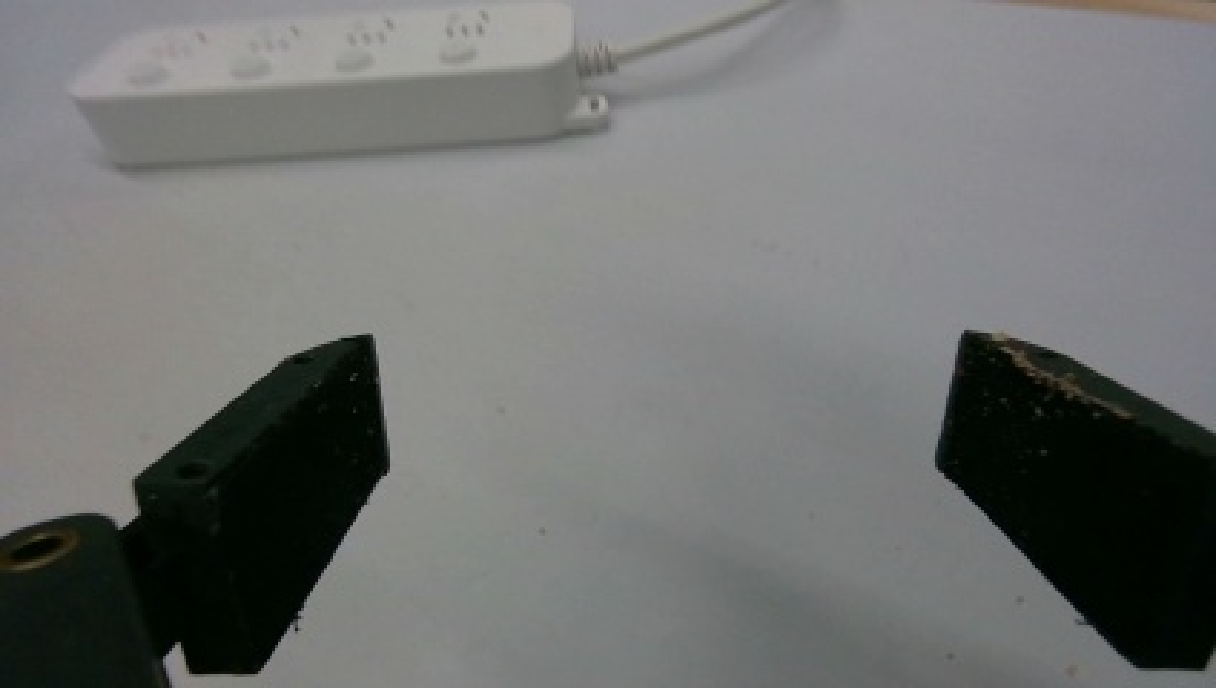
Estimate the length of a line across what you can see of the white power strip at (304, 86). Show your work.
True size ≈ 19.5 cm
Edge pixels: (76, 103), (577, 67)
Size in the image = √((577 - 76)² + (103 - 67)²) = 502 px
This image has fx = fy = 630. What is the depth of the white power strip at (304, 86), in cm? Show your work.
Distance = focal length · true size / size in the image = 630 · 19.5 / 502 = 24.5 cm
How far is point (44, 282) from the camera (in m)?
0.212
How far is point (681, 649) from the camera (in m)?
0.122
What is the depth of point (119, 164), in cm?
26.3
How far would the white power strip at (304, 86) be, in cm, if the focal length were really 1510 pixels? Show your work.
Distance = focal length · true size / size in the image = 1510 · 19.5 / 502 = 58.7 cm
